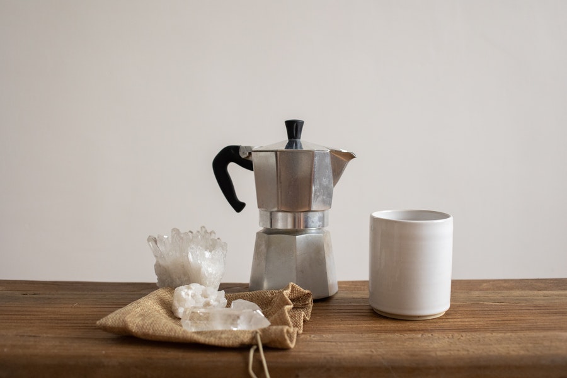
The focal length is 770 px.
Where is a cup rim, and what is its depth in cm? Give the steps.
Position in the image: (411, 215)
Edge pixels: (370, 214), (452, 217)
Span in the image = sqrt((452 - 370)^2 + (217 - 214)^2) = 82 px
True span ≈ 7.4 cm
Distance from the camera = focal length * true span / span in the image = 770 * 7.4 / 82 = 69.5 cm
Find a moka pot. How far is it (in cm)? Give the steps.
Position in the image: (290, 209)
Edge pixels: (286, 121), (314, 297)
Span in the image = sqrt((314 - 286)^2 + (297 - 121)^2) = 178 px
True span ≈ 16.6 cm
Distance from the camera = focal length * true span / span in the image = 770 * 16.6 / 178 = 71.8 cm
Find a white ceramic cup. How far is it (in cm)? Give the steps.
Position in the image: (410, 263)
Edge pixels: (410, 210), (410, 319)
Span in the image = 319 - 210 = 109 px
True span ≈ 9.2 cm
Distance from the camera = focal length * true span / span in the image = 770 * 9.2 / 109 = 65.0 cm
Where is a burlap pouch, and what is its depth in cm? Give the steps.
Position in the image: (170, 327)
Edge pixels: (96, 323), (310, 315)
Span in the image = sqrt((310 - 96)^2 + (323 - 315)^2) = 214 px
True span ≈ 17.0 cm
Distance from the camera = focal length * true span / span in the image = 770 * 17.0 / 214 = 61.2 cm
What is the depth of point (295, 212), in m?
0.712
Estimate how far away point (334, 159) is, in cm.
72.3
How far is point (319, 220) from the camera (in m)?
0.725
